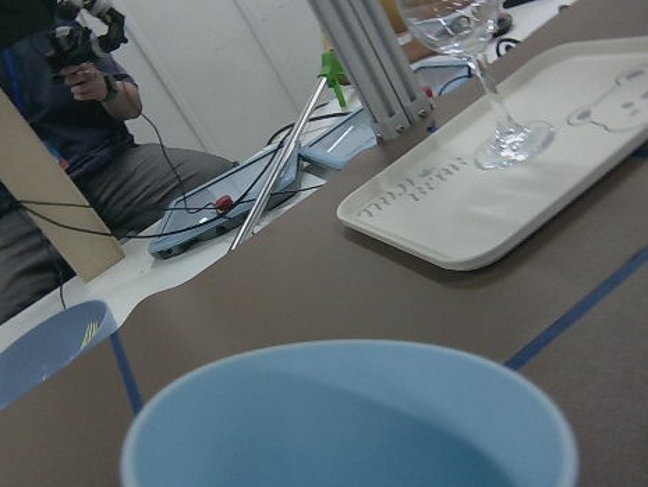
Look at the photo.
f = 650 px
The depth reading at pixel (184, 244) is 1074 millimetres.
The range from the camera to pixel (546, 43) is 750 millimetres.
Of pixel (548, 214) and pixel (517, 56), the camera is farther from pixel (517, 56).
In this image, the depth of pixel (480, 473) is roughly 162 millimetres.
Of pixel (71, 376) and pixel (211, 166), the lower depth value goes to pixel (71, 376).
